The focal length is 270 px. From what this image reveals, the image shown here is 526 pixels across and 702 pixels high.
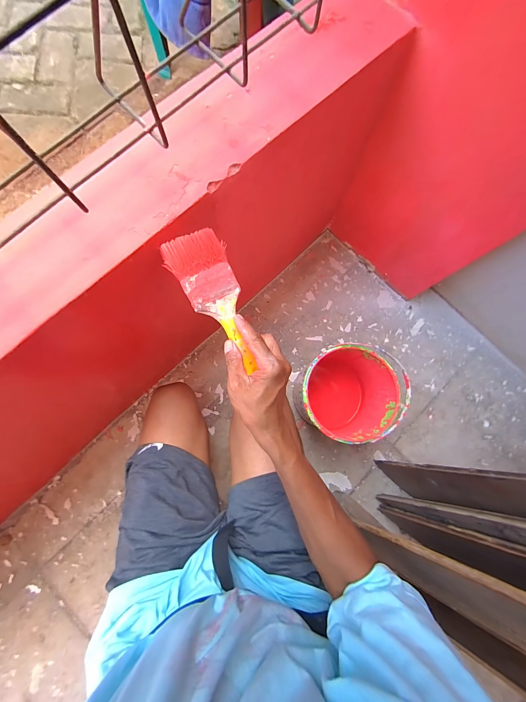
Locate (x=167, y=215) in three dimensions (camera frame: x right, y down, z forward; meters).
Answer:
(-0.105, -0.148, 0.292)

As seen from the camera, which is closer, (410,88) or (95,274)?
(95,274)

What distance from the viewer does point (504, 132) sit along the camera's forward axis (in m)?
0.369

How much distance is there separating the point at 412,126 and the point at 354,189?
16.4cm

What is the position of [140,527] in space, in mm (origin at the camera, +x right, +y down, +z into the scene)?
(-190, 273, 412)

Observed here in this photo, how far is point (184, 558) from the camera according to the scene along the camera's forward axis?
410mm

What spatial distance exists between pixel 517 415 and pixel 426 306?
37.2 centimetres

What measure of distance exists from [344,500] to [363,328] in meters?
0.428

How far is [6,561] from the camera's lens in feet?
2.050

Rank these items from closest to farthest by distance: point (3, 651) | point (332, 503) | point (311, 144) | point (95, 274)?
point (95, 274), point (332, 503), point (311, 144), point (3, 651)

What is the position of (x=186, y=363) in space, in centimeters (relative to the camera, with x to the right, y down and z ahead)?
(-20.3, 3.2, 70.0)

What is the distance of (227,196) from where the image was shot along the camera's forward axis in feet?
1.064

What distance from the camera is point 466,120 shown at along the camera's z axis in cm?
38.8

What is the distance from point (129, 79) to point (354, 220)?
38.10 inches

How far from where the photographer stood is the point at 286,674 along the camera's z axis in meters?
0.236

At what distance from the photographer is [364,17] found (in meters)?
0.343

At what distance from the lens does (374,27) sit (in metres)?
0.339

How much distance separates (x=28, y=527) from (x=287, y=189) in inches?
36.97

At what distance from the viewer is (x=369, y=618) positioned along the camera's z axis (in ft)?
0.831

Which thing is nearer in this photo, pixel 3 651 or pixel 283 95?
pixel 283 95

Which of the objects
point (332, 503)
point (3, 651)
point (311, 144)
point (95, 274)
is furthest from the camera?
point (3, 651)

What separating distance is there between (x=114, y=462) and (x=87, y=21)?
1.440 meters

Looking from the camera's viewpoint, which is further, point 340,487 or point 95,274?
point 340,487
